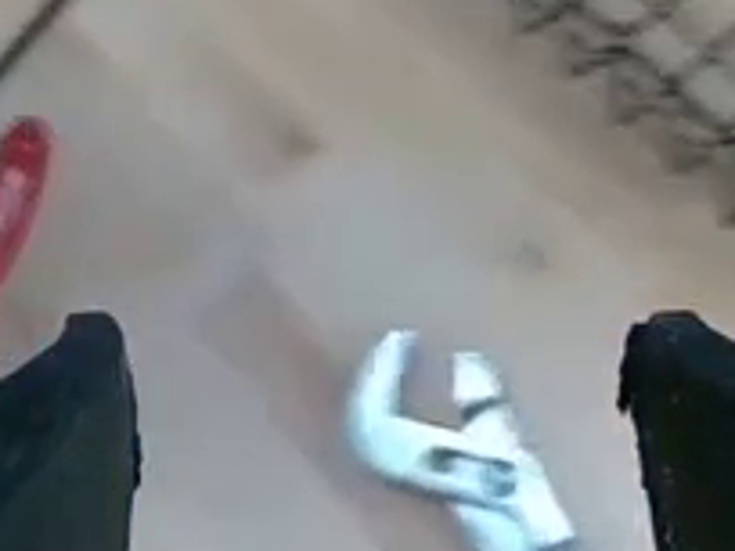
**Question:** I'd like the distance from the camera to point (x=376, y=59). Tell me briefly.
**Answer:** Around 480 mm.

**Question:** Need depth of the pliers seen at (x=491, y=502) from the camera. Tell me briefly.
**Answer:** 394 mm from the camera.

**Question:** Of the two, point (x=304, y=293) and point (x=70, y=408), which one is farther back? Tell me briefly.
**Answer:** That's point (x=304, y=293).

**Question:** Am I right that point (x=199, y=66) is closer to the camera than point (x=117, y=444), or not?
**Answer:** No

**Question:** Measure point (x=199, y=66) to the pliers seen at (x=491, y=502), straight line. Tell me briefly.
**Answer:** It comes to 220 mm.

**Question:** depth from camera for point (x=279, y=207)
Tell me briefly.
**Answer:** Maybe 458 mm.

**Question:** Point (x=254, y=495) is how far from the camera? Tell me briefly.
**Answer:** Roughly 413 mm from the viewpoint.

